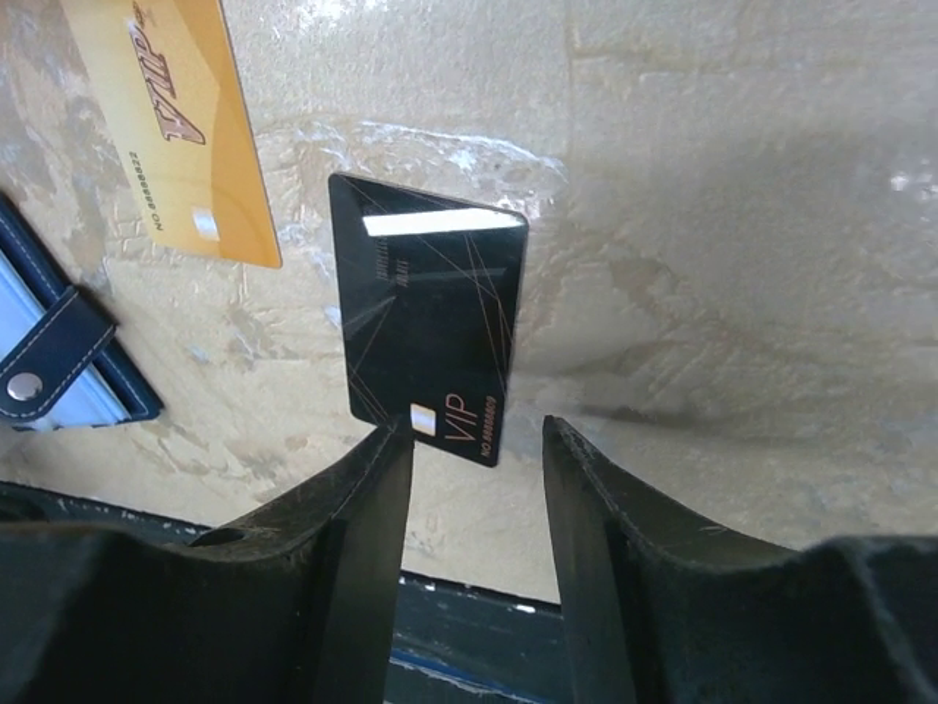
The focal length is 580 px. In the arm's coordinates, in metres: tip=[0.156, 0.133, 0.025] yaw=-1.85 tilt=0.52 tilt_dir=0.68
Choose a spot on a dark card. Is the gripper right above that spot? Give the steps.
Dark card: pixel (425, 316)
Spot straight below the gripper: (503, 391)
Error right in the image: about -0.023 m
Error up in the image: about 0.019 m
Image right, in the arm's axes = (cos(yaw), sin(yaw)) = (cos(-1.85), sin(-1.85)) = (-0.276, -0.961)
Image up, in the arm's axes = (-sin(yaw), cos(yaw)) = (0.961, -0.276)
Move = error right * image right + error up * image up = -0.023 * (-0.276, -0.961) + 0.019 * (0.961, -0.276) = (0.025, 0.017) m
New position = tip + move = (0.156, 0.133) + (0.025, 0.017) = (0.181, 0.150) m
Distance to move = sqrt(0.025^2 + 0.017^2) = 0.030 m
Lined up (within 0.02 m)? 0.030 >= 0.02, so no
